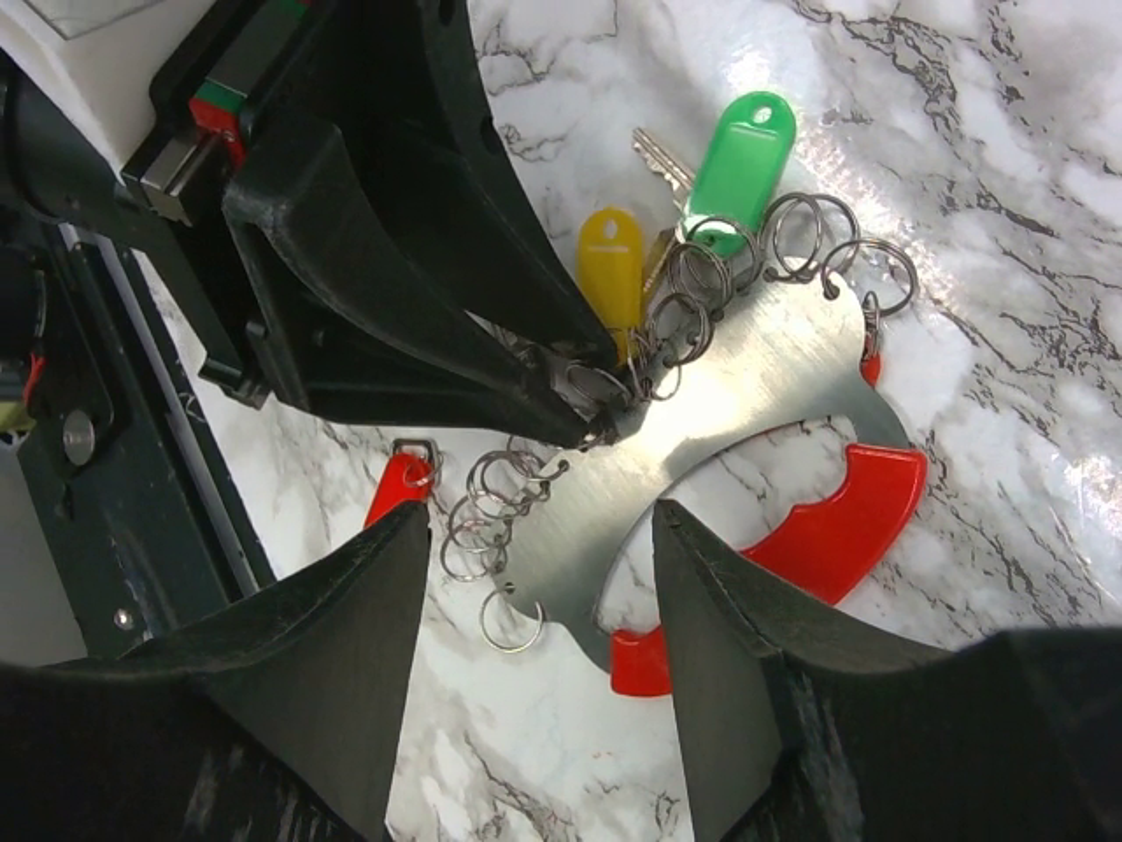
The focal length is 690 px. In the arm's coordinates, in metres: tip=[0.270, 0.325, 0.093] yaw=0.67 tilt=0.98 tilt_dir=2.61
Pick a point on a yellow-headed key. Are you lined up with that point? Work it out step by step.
Yellow-headed key: pixel (609, 244)
Spot straight below the gripper: (664, 489)
Offset right in the picture ≈ -0.012 m
Offset up in the picture ≈ 0.076 m
Picture right, in the arm's axes = (cos(yaw), sin(yaw)) = (cos(0.67), sin(0.67)) = (0.784, 0.621)
Picture up, in the arm's axes = (-sin(yaw), cos(yaw)) = (-0.621, 0.784)
Move = offset right × picture right + offset up × picture up = -0.012 × (0.784, 0.621) + 0.076 × (-0.621, 0.784) = (-0.057, 0.052) m
New position = tip + move = (0.270, 0.325) + (-0.057, 0.052) = (0.213, 0.377) m
Length of the move = √((-0.057)² + 0.052²) = 0.077 m
Lined up (within 0.02 m)? 0.077 ≥ 0.02, so no
